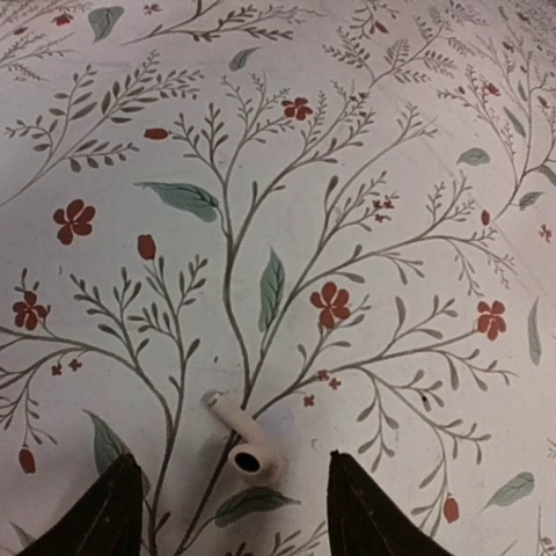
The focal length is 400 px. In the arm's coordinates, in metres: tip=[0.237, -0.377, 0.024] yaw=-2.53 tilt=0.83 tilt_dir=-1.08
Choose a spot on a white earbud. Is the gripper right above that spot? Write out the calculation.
White earbud: at (254, 458)
Where the gripper would land: (227, 464)
Error right in the image ≈ 0.008 m
Error up in the image ≈ 0.001 m
Image right, in the arm's axes = (cos(yaw), sin(yaw)) = (cos(-2.53), sin(-2.53)) = (-0.819, -0.574)
Image up, in the arm's axes = (-sin(yaw), cos(yaw)) = (0.574, -0.819)
Move = error right * image right + error up * image up = 0.008 * (-0.819, -0.574) + 0.001 * (0.574, -0.819) = (-0.006, -0.005) m
New position = tip + move = (0.237, -0.377) + (-0.006, -0.005) = (0.231, -0.382) m
Length of the move = sqrt((-0.006)^2 + (-0.005)^2) = 0.008 m
Lined up (within 0.02 m)? 0.008 < 0.02, so yes
